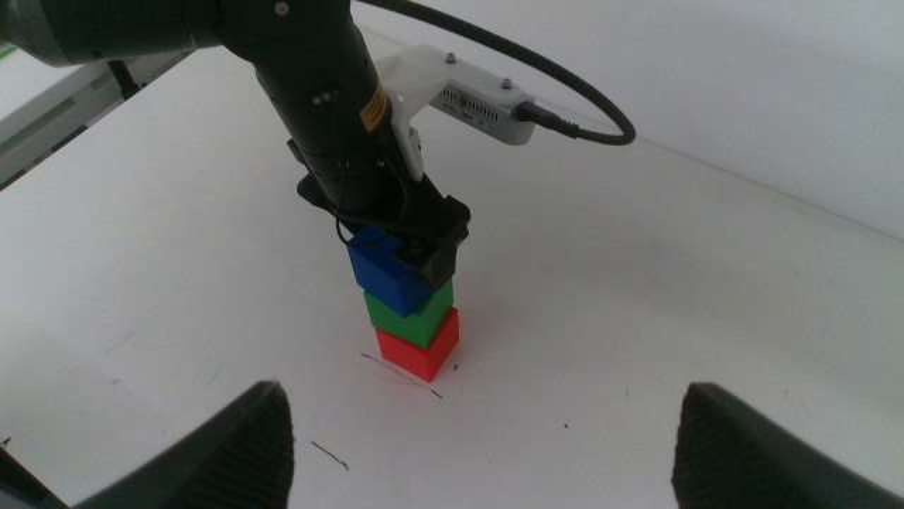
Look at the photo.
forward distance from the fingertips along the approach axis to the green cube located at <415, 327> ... 33.0 centimetres
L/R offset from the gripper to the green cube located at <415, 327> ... Left 3.3 centimetres
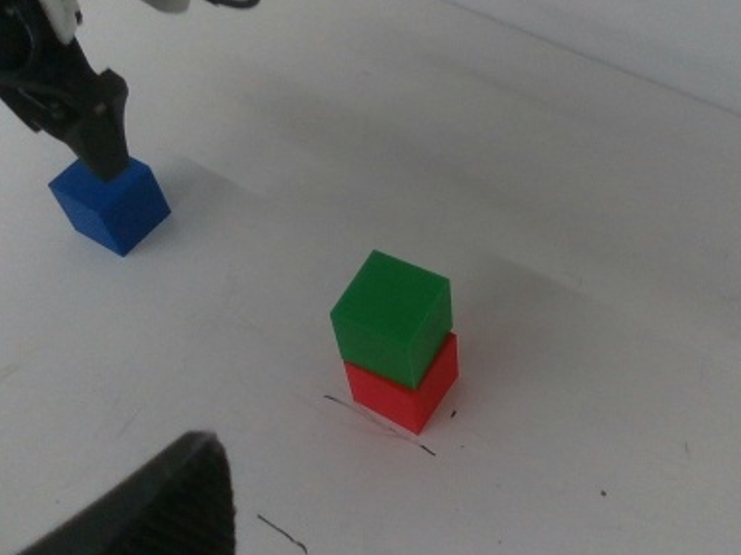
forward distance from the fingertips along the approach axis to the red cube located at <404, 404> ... 35.6 centimetres
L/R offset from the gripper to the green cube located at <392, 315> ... Left 3.7 centimetres
